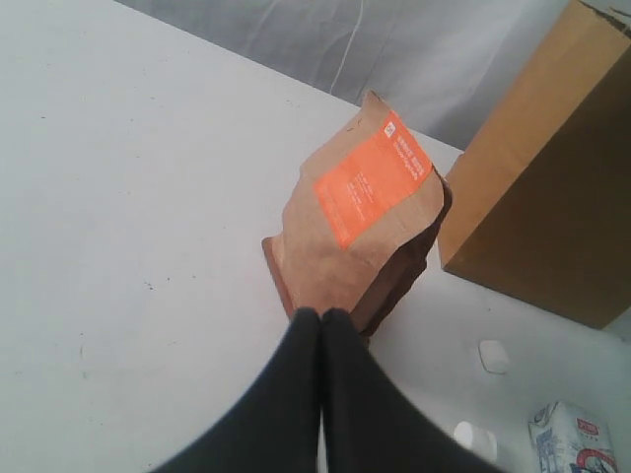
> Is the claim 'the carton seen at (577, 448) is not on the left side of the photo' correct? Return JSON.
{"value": "yes"}
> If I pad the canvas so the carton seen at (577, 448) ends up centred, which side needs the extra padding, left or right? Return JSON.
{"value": "right"}
